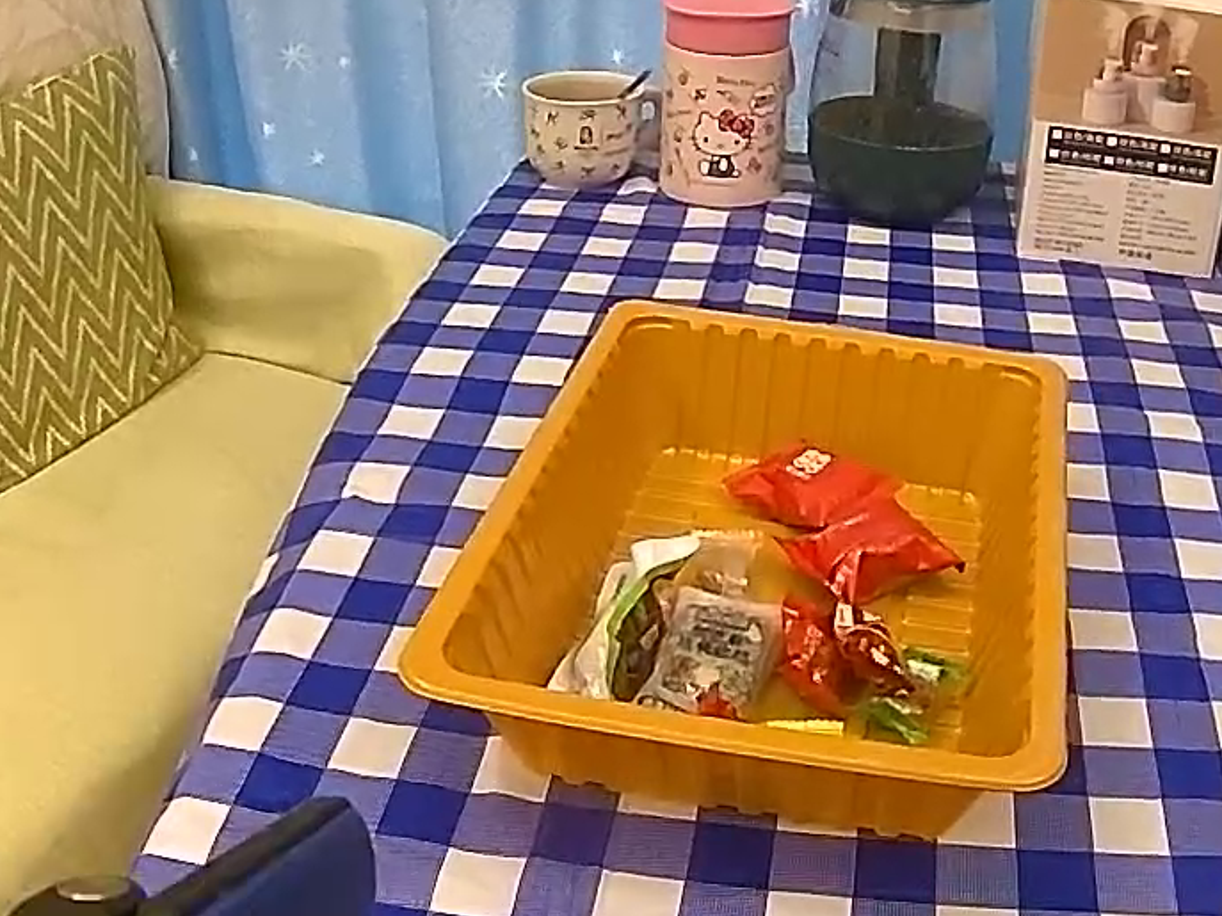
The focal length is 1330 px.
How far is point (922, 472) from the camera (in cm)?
63.3
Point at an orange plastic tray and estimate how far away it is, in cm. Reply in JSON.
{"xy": [561, 500], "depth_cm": 53.2}
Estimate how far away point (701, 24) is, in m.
0.848
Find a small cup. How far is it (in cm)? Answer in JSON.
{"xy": [589, 125], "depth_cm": 89.0}
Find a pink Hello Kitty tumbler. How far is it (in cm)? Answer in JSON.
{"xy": [724, 96], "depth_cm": 87.1}
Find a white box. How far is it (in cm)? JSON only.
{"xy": [1133, 120], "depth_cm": 80.7}
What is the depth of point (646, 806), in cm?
46.1
